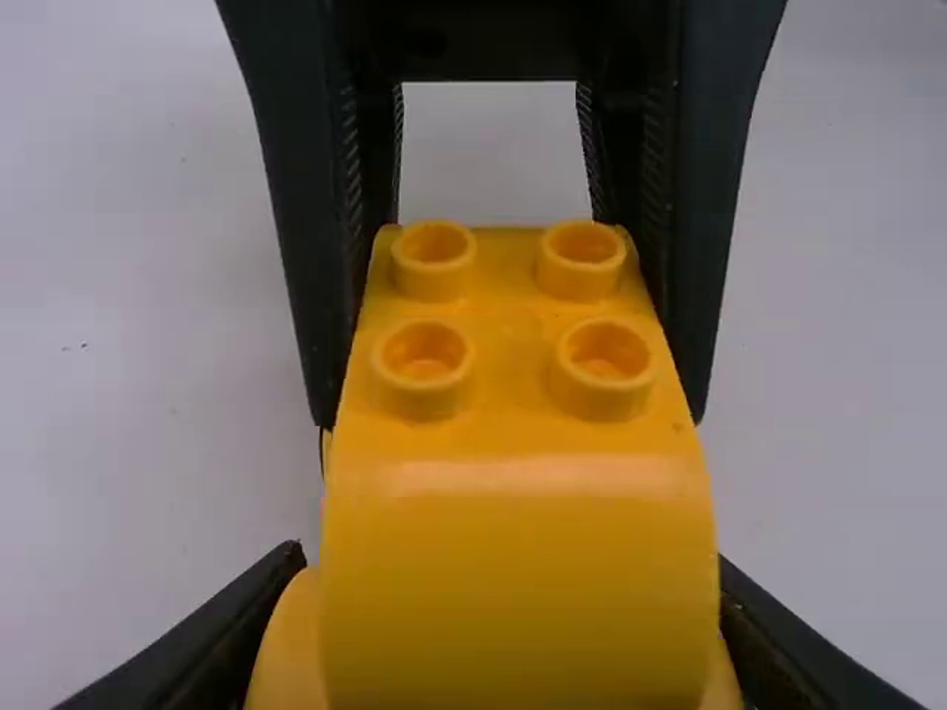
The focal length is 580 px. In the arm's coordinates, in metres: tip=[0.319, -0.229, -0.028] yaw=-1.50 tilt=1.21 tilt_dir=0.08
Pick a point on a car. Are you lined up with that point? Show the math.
Car: at (509, 577)
Spot straight below the gripper: (489, 570)
Error right in the image ~ 0.003 m
Error up in the image ~ -0.020 m
Image right, in the arm's axes = (cos(yaw), sin(yaw)) = (cos(-1.50), sin(-1.50)) = (0.071, -0.997)
Image up, in the arm's axes = (-sin(yaw), cos(yaw)) = (0.997, 0.071)
Move = error right * image right + error up * image up = 0.003 * (0.071, -0.997) + (-0.020) * (0.997, 0.071) = (-0.020, -0.004) m
Goal = tip + move = (0.319, -0.229) + (-0.020, -0.004) = (0.299, -0.233) m
Length of the move = sqrt((-0.020)**2 + (-0.004)**2) = 0.02040 m
Lined up (within 0.02 m)? 0.02040 >= 0.02, so no
